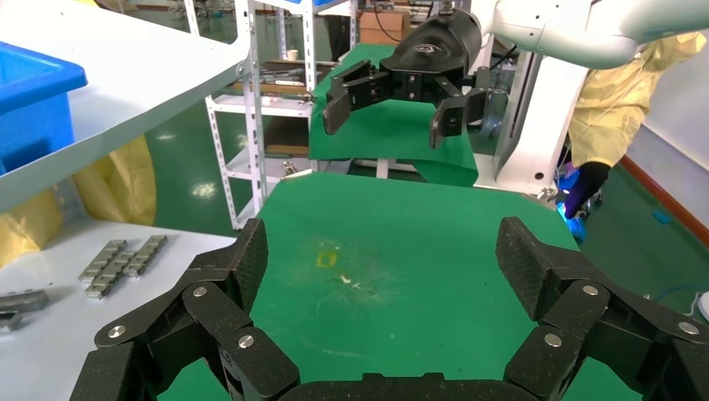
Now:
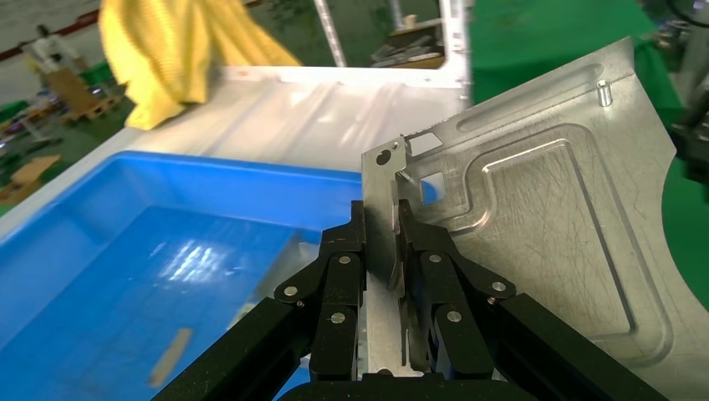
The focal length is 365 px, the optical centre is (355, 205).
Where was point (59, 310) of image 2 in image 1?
out of view
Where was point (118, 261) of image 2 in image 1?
out of view
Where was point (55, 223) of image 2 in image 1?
out of view
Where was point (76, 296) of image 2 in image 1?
out of view
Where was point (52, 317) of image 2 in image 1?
out of view
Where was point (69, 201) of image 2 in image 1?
out of view
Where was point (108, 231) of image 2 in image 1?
out of view
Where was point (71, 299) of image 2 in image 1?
out of view
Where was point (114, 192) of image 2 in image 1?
out of view
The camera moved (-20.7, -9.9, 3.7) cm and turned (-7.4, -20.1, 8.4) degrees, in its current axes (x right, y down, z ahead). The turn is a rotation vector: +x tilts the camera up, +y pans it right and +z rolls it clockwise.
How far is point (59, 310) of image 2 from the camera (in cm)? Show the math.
Same point in image 1: out of view, so can't triangulate
Depth by eye ≈ 42.0 cm
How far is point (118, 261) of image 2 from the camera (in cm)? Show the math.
Same point in image 1: out of view, so can't triangulate
Depth by eye ≈ 46.1 cm
